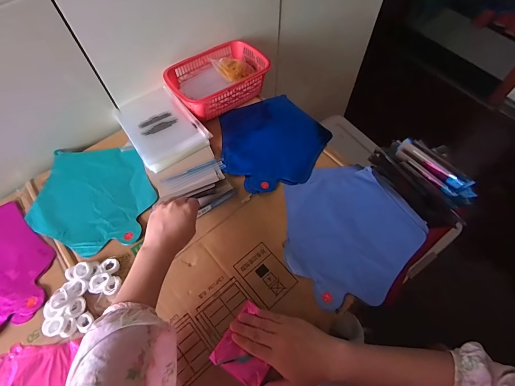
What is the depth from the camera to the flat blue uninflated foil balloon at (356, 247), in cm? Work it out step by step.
Edge pixels: (287, 231), (428, 231)
Real size across the view ≈ 25.2 cm
Apparent size = 428 - 287 = 141 px
Focal length ≈ 290 px
Depth = focal length · real size / apparent size = 290 · 25.2 / 141 = 51.8 cm
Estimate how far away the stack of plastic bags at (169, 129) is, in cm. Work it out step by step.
Edge pixels: (144, 94), (183, 158)
Real size across the view ≈ 16.2 cm
Apparent size = √((183 - 144)² + (158 - 94)²) = 75 px
Depth = focal length · real size / apparent size = 290 · 16.2 / 75 = 62.6 cm
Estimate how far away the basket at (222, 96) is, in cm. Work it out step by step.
Edge pixels: (178, 98), (266, 57)
Real size across the view ≈ 22.3 cm
Apparent size = √((266 - 178)² + (98 - 57)²) = 97 px
Depth = focal length · real size / apparent size = 290 · 22.3 / 97 = 66.7 cm
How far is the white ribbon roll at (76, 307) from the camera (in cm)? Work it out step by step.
Edge pixels: (65, 315), (83, 297)
Real size across the view ≈ 3.8 cm
Apparent size = √((83 - 65)² + (315 - 297)²) = 25 px
Depth = focal length · real size / apparent size = 290 · 3.8 / 25 = 44.1 cm
